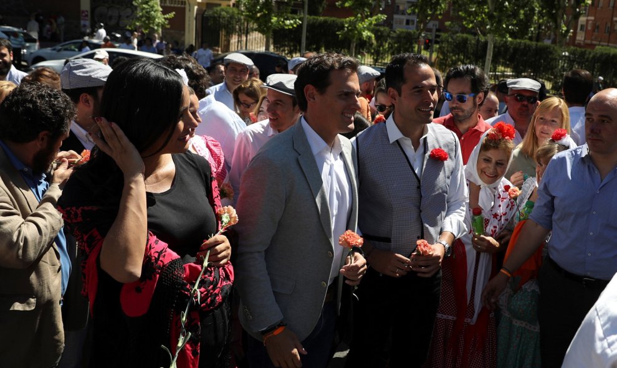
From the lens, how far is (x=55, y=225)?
9.21 ft

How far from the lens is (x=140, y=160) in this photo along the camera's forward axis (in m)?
2.25

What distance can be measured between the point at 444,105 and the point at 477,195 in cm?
341

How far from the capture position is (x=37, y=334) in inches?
115

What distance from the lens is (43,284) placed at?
2.91 m

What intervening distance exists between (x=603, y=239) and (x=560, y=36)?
3153 centimetres

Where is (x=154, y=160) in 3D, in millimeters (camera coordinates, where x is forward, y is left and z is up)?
(2477, 675, 104)

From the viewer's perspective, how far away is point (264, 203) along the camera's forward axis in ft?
9.48

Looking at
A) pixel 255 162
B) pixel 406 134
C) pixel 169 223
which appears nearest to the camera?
pixel 169 223

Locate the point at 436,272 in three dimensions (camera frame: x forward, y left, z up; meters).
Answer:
(3.78, -0.86, -0.59)

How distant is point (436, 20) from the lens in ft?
193

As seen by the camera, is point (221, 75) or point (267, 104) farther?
point (221, 75)

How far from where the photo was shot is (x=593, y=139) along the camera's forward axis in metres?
3.52

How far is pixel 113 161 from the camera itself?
2.32 m

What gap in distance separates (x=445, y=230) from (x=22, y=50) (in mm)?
23988

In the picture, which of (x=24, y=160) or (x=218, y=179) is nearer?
(x=24, y=160)

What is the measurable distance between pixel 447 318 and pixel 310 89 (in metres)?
2.14

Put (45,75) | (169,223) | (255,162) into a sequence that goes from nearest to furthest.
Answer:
(169,223) → (255,162) → (45,75)

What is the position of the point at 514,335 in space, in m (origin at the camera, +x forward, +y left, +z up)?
(4.19, -1.53, -1.13)

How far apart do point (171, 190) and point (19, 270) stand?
3.22 feet

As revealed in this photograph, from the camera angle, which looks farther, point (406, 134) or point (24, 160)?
point (406, 134)

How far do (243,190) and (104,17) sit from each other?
1607 inches

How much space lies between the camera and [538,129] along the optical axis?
4969 mm
